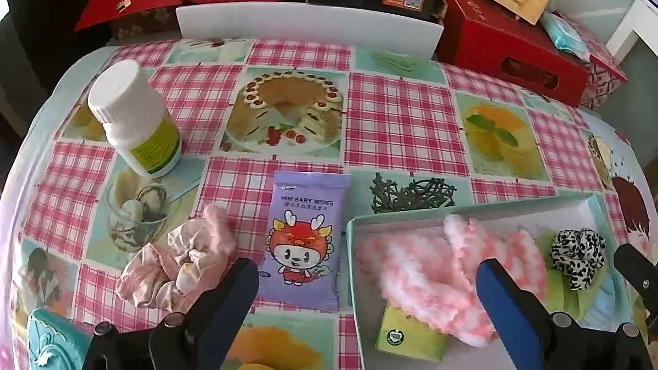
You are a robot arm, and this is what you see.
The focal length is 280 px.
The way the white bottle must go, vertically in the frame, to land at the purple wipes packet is down.
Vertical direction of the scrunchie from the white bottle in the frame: down
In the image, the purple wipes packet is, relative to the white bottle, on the right.
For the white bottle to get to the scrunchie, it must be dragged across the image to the right.
